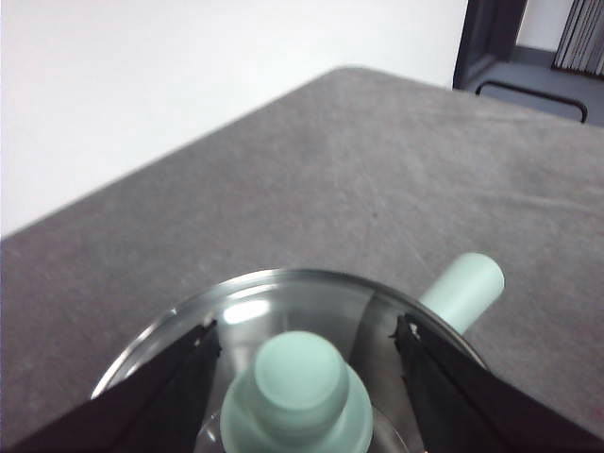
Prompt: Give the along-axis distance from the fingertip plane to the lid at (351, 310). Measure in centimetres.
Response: Approximately 8.0 centimetres.

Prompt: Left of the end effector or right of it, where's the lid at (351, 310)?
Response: The answer is right.

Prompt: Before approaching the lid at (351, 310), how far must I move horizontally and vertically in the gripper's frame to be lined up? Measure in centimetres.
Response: Shift 2.0 centimetres right and 4.3 centimetres down.

